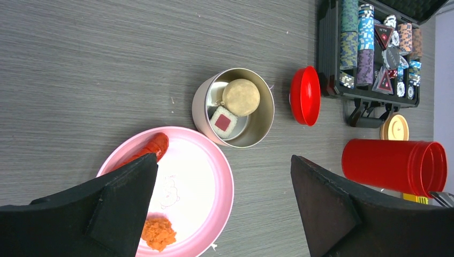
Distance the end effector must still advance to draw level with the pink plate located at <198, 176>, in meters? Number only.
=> 0.094
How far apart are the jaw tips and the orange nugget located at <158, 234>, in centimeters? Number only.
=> 21.4
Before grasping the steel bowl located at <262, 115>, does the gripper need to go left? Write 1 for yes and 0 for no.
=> 0
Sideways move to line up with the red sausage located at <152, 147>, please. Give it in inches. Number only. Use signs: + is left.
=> 3.8
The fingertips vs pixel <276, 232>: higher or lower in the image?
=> higher
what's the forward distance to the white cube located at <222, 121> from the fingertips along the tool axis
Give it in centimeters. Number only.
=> 15.6
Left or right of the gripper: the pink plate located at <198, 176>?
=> left
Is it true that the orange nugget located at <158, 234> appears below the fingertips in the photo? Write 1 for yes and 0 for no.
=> 1
